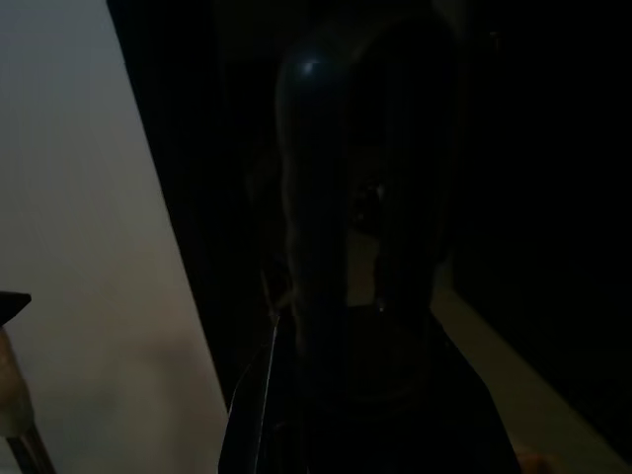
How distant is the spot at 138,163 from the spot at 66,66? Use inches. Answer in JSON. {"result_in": 4.7}
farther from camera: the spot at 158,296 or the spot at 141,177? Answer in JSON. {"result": "spot at 158,296"}
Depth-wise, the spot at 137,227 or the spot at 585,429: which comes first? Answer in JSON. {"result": "spot at 137,227"}
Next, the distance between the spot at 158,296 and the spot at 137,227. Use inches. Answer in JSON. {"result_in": 4.1}
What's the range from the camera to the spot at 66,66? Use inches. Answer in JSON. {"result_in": 16.8}
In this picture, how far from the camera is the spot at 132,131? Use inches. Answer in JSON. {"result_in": 17.7}
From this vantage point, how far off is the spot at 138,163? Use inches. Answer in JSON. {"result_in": 18.3}
